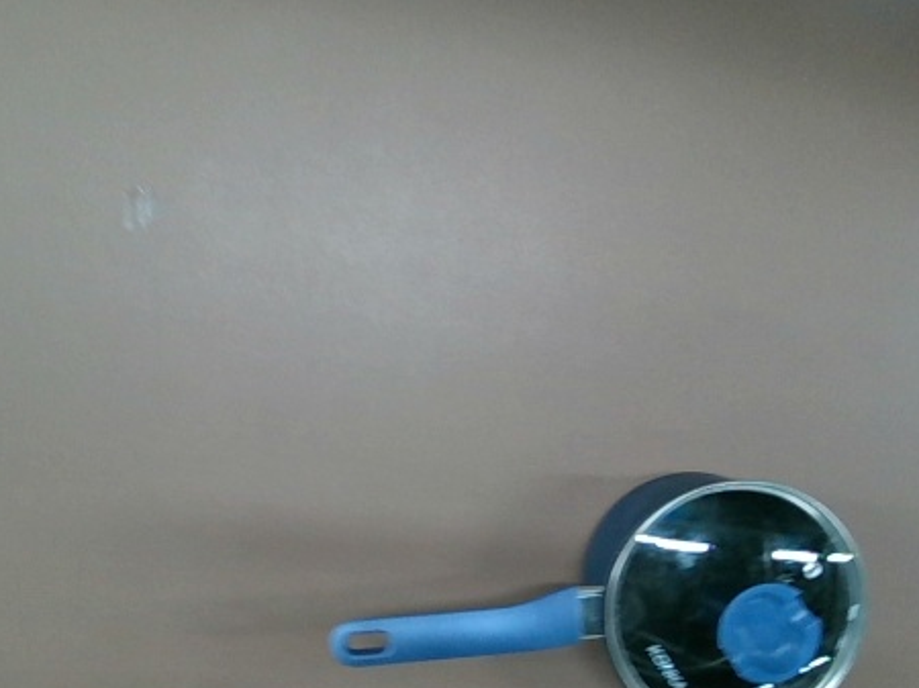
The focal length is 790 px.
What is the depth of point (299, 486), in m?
0.579
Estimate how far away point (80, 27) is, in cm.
54.4
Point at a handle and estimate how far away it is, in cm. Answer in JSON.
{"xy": [456, 637], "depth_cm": 49.1}
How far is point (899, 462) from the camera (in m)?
0.595
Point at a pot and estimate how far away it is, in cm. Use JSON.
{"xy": [734, 603], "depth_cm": 46.8}
